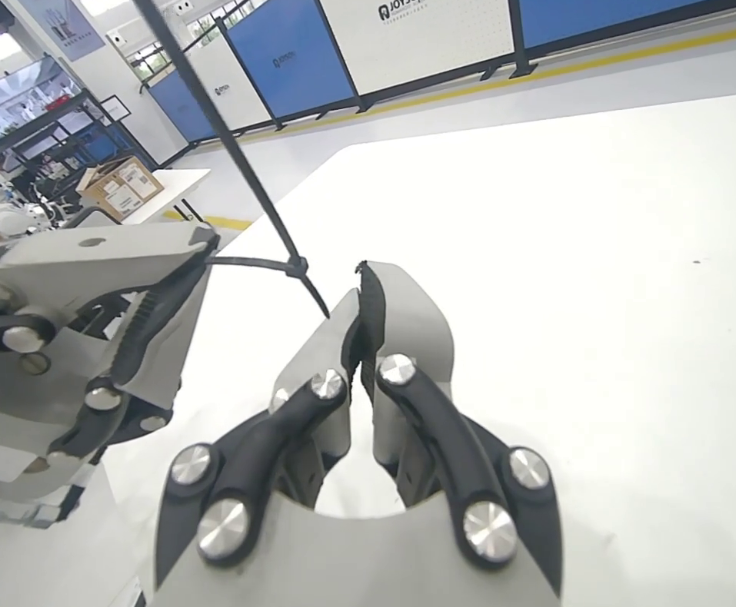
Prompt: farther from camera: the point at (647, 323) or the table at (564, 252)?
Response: table at (564, 252)

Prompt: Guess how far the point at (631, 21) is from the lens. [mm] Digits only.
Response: 1578

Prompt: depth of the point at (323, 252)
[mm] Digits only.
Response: 417

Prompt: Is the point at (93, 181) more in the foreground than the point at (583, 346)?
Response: No

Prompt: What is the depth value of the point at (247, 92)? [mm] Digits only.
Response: 3462

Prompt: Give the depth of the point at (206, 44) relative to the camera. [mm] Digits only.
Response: 3308

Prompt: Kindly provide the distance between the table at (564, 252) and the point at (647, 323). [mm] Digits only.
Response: 82

